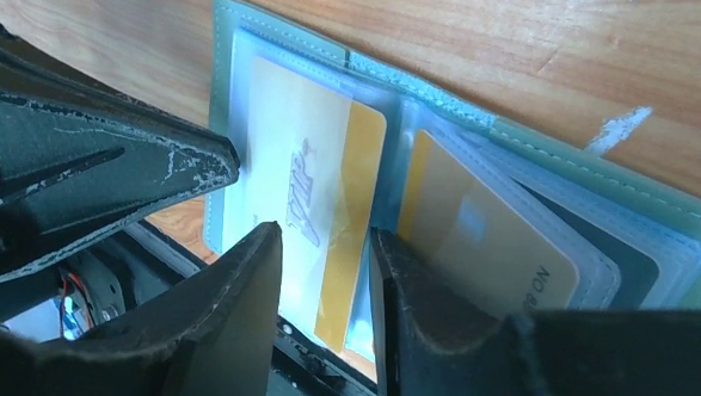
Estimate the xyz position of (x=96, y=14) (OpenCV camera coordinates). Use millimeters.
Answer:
(-112, -80, 219)

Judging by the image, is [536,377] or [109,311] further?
[109,311]

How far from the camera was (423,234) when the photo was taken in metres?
0.139

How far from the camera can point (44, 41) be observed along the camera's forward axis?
263 millimetres

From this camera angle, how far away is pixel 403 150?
0.442 feet

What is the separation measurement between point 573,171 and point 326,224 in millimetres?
76

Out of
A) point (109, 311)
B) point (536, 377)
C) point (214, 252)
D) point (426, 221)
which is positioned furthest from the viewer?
point (109, 311)

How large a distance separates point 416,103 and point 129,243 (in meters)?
0.234

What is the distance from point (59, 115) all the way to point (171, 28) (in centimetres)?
6.3

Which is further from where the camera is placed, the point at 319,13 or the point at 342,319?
the point at 342,319

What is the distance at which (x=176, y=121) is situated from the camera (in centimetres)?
16.1

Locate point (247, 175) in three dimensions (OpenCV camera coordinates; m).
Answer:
(-0.036, -0.008, 0.180)

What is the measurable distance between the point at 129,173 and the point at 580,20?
0.434 feet

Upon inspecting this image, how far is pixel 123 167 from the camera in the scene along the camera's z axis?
15.8 cm

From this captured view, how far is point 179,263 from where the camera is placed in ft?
0.929

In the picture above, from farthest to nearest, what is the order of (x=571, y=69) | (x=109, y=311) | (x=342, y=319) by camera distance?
(x=109, y=311), (x=342, y=319), (x=571, y=69)

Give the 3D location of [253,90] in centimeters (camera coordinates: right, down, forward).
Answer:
(-3.2, -3.5, 16.5)

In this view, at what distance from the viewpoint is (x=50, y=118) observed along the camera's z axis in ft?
0.472

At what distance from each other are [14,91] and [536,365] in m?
0.148

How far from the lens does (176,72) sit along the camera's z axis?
0.644 feet

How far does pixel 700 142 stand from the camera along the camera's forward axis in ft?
0.315

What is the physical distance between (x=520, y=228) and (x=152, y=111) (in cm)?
11.5

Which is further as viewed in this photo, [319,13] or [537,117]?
[319,13]
